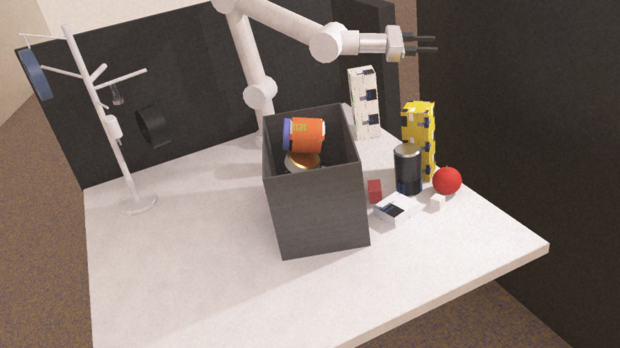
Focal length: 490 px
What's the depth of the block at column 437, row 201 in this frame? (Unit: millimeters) 1146 millimeters
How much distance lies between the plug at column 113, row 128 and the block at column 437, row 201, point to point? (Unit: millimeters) 757 millimeters
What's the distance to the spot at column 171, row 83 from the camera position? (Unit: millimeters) 1509 millimeters
